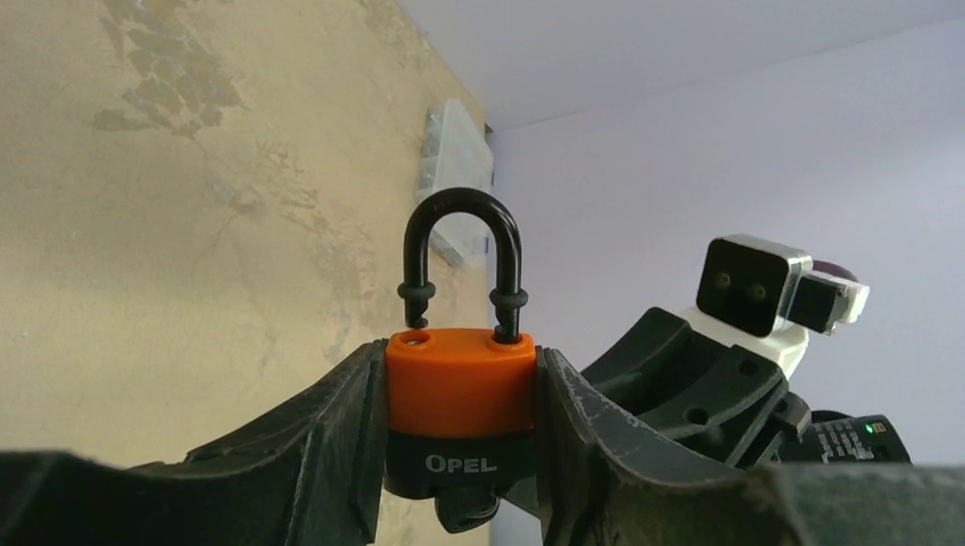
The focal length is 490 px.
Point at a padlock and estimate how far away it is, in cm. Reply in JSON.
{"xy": [460, 370], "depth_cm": 12.7}
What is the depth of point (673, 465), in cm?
6.4
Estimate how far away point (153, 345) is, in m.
0.30
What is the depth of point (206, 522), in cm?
4.8
